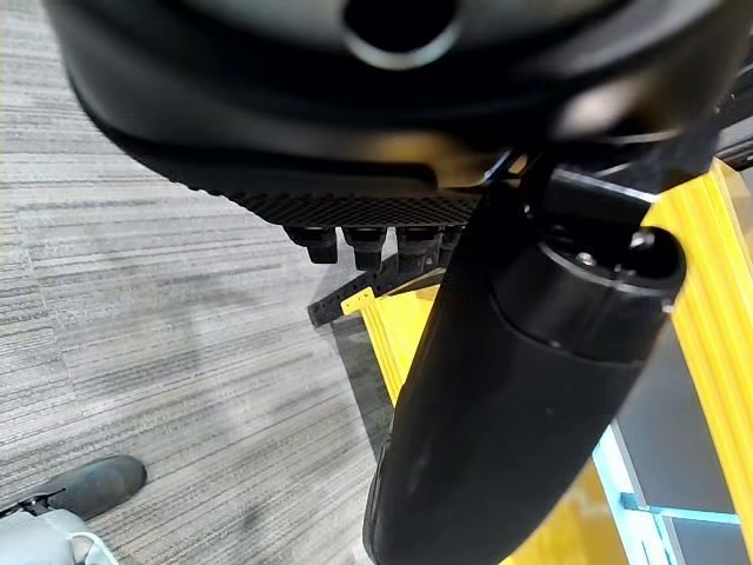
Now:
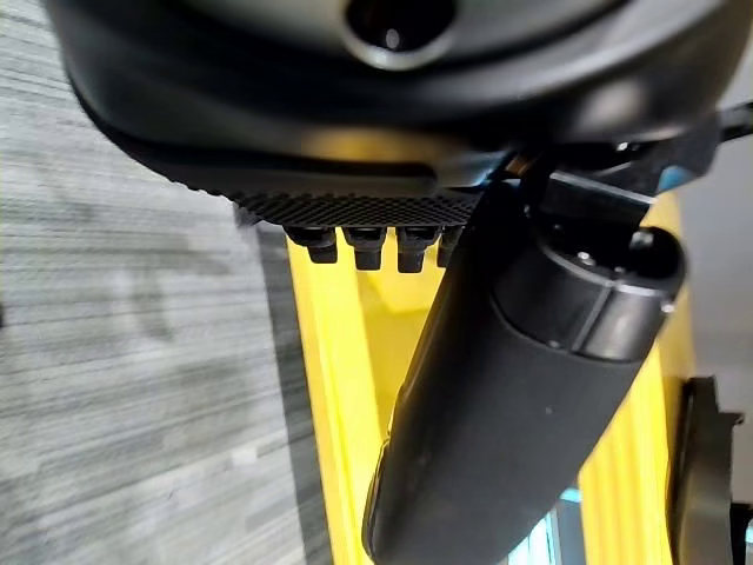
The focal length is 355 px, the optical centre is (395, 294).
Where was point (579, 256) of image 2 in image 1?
on the gripper
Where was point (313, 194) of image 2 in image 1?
on the gripper
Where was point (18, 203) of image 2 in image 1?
[140, 367]
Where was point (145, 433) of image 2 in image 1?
[279, 546]
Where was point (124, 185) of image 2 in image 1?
[219, 322]
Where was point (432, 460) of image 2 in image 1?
on the gripper
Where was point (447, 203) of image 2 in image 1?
on the gripper
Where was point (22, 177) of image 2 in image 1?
[139, 343]
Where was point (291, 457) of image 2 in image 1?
hidden
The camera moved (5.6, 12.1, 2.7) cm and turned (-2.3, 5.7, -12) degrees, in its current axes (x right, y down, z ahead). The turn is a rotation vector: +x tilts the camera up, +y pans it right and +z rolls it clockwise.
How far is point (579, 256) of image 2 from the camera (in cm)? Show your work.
Match in image 1: it moves with the camera, so can't triangulate
Estimated depth ≈ 5.7 cm
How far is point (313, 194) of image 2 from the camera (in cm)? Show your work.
Match in image 1: it moves with the camera, so can't triangulate
Estimated depth ≈ 7.4 cm
